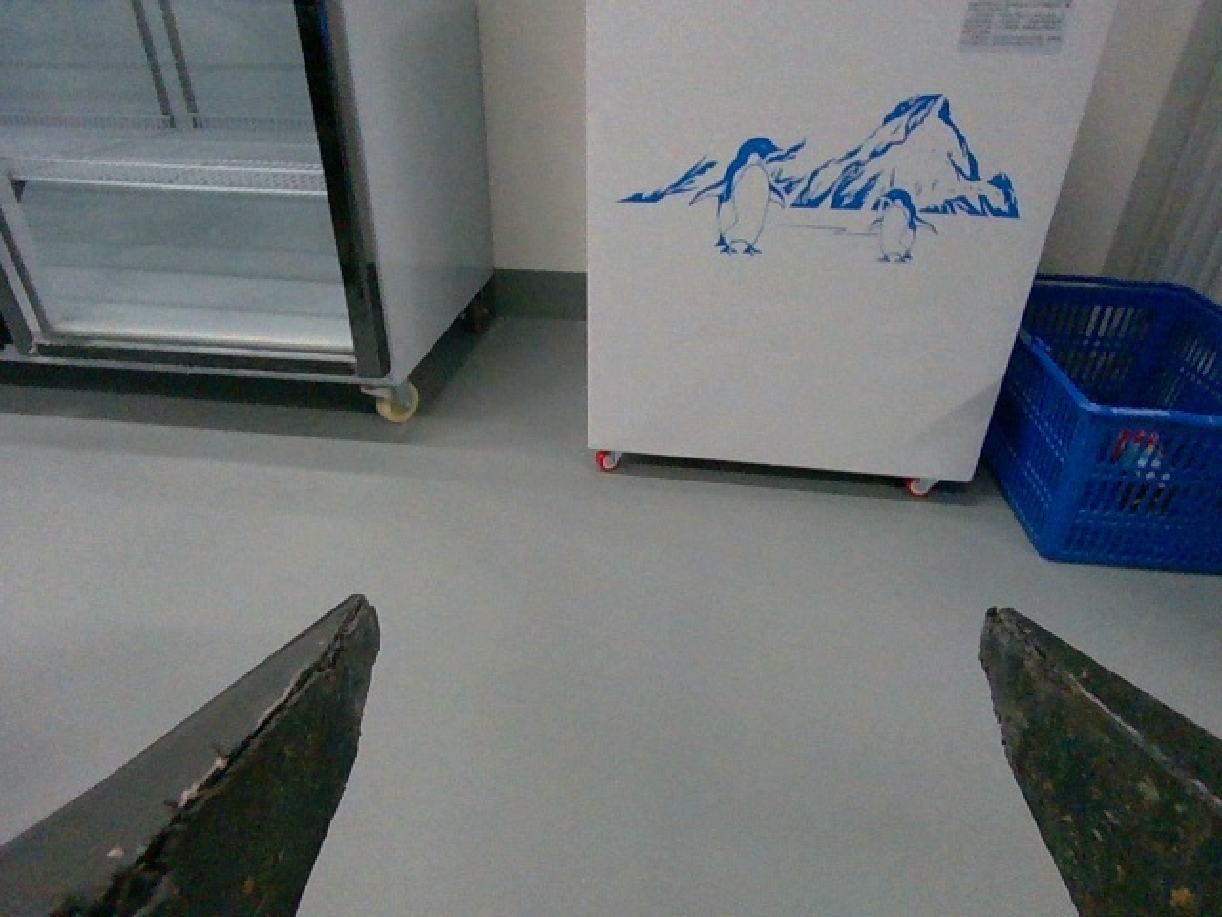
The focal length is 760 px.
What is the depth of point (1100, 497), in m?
0.80
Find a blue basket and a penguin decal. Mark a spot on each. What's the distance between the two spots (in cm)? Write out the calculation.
Blue basket: at (1104, 434), depth ≈ 76.0 cm
Penguin decal: at (898, 224), depth ≈ 78.5 cm
Offset across the image ≈ 29.5 cm
Depth offset = 78.5 - 76.0 = 2.5 cm
Total distance = √(offset across the image² + depth offset²) = √(29.5² + 2.5²) = 29.6 cm
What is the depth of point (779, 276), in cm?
83.1
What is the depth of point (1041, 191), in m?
0.75
